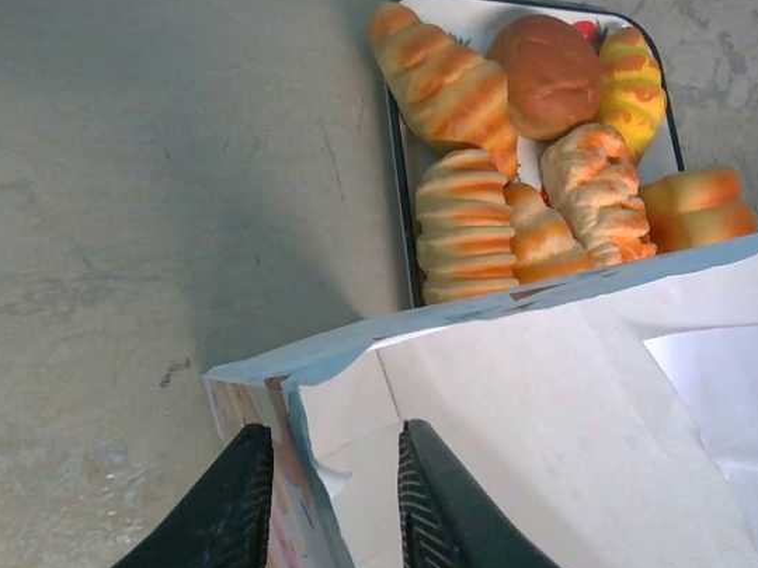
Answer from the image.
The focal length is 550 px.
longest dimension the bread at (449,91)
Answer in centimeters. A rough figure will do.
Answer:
roughly 12 centimeters
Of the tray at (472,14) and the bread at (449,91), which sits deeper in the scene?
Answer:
the tray
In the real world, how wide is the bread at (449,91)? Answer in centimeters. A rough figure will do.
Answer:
roughly 7 centimeters
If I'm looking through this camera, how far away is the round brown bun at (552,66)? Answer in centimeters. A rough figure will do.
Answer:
roughly 39 centimeters
